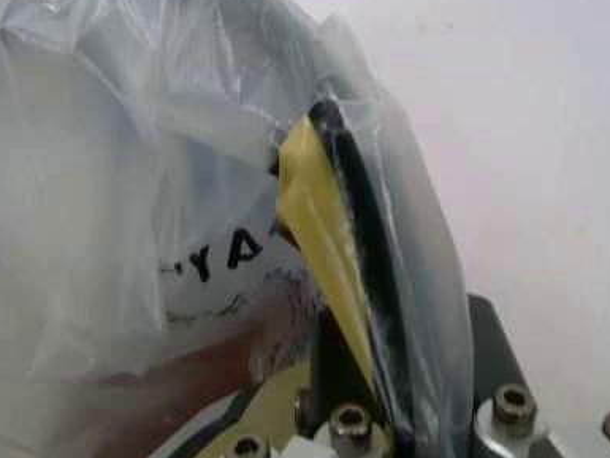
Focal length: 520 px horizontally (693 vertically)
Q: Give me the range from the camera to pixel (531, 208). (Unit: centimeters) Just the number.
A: 38.7
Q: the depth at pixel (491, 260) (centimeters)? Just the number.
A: 39.9
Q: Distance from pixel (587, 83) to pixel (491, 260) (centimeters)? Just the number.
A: 11.8
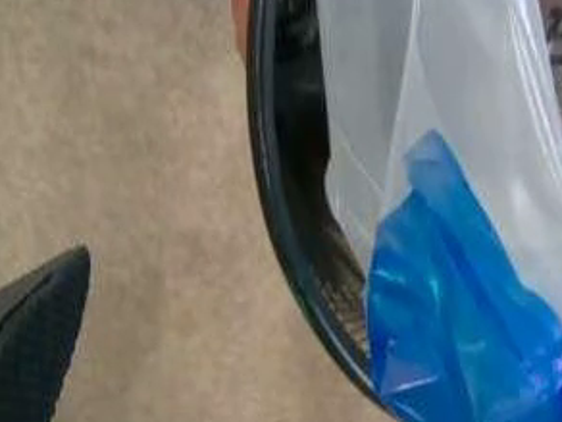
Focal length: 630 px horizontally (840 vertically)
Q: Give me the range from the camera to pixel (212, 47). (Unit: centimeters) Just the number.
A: 63.3
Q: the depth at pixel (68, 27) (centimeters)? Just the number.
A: 54.6
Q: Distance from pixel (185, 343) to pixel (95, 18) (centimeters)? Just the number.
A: 23.1
